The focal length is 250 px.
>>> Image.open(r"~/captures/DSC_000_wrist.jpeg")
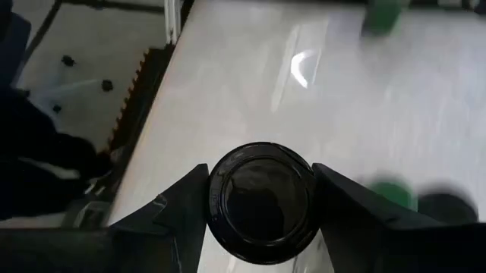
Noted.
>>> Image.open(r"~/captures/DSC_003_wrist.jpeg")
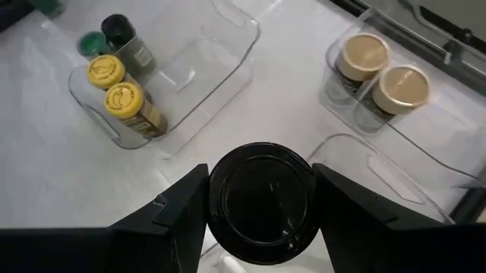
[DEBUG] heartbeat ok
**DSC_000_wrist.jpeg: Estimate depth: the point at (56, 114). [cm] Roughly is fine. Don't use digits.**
one hundred forty-nine centimetres

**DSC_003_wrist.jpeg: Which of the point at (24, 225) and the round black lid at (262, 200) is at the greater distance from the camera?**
the point at (24, 225)

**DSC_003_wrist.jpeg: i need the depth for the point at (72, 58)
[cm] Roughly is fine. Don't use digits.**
fifty centimetres

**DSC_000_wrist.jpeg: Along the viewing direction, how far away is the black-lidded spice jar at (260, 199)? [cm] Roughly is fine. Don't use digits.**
nine centimetres

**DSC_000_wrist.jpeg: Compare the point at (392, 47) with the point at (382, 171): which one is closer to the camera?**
the point at (382, 171)

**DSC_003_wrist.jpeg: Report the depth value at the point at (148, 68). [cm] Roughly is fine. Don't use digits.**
forty-six centimetres

